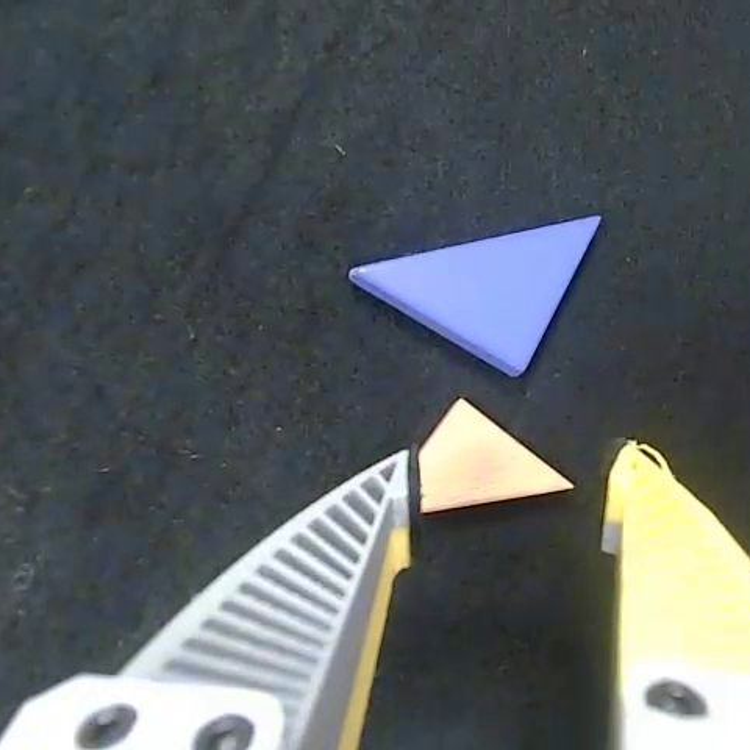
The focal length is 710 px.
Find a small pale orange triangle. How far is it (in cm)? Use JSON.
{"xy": [482, 466], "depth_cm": 17.5}
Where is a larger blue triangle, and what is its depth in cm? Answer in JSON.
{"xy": [482, 289], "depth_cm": 17.8}
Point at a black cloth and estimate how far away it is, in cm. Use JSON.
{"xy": [161, 188], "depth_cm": 17.0}
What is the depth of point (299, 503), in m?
0.162
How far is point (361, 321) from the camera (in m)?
0.176
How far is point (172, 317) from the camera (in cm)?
16.5
